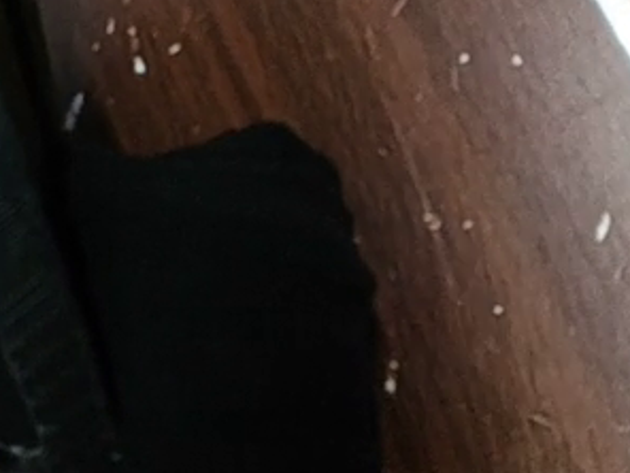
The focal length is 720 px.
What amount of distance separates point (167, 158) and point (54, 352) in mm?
43

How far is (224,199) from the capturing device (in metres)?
0.101

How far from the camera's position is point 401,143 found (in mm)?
103

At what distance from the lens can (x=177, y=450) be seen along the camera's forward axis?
0.286 ft

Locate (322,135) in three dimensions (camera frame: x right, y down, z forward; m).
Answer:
(0.001, -0.015, 0.108)

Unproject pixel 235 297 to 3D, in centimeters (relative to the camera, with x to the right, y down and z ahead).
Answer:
(-1.1, 0.8, 9.5)

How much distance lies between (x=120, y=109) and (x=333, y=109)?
42 millimetres

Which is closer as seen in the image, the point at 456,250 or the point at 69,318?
the point at 69,318

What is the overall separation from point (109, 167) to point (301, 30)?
0.124 feet

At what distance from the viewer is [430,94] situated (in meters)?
0.103

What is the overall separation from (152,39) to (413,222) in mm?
60

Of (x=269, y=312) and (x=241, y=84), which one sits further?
(x=241, y=84)

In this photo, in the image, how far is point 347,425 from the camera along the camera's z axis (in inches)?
3.69

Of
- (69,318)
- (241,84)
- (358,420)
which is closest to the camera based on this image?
(69,318)

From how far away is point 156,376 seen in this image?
0.088m

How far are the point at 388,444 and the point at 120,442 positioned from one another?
3.7 cm

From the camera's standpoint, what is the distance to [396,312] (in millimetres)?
99

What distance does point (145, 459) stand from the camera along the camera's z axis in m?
0.086

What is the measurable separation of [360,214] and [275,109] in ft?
0.075

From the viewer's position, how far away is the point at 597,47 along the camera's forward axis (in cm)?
9.4

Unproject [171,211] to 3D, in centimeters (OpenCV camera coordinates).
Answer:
(-2.0, -0.3, 9.8)

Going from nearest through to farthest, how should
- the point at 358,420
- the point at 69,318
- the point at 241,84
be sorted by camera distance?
the point at 69,318
the point at 358,420
the point at 241,84
